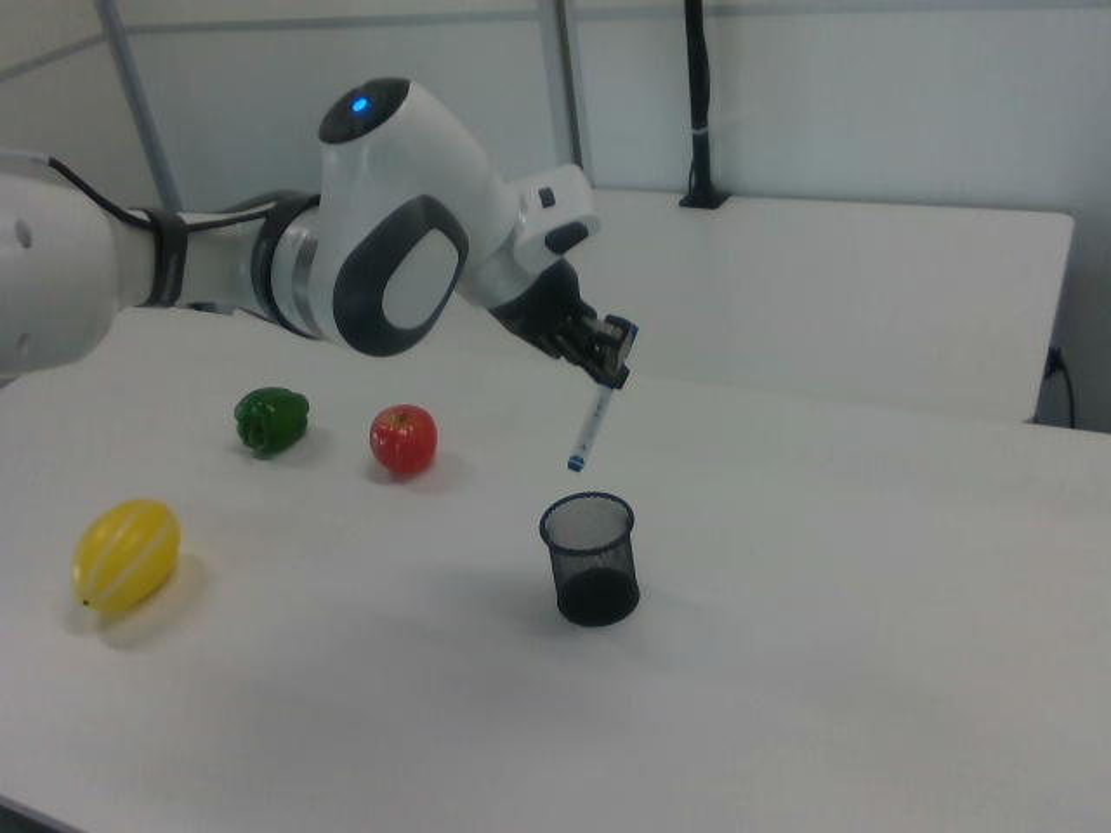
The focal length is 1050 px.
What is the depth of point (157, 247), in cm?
68.9
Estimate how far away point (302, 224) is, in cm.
72.0
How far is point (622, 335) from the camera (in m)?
0.854
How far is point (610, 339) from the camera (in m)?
0.849
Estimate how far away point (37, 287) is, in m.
0.526
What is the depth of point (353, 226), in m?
0.684
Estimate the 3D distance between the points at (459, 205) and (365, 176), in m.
0.072
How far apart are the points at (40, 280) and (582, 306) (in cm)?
42.7
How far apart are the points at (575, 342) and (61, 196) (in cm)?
43.1
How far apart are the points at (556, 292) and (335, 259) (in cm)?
20.1
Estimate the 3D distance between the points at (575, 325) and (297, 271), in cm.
23.9
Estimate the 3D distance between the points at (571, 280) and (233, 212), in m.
0.261
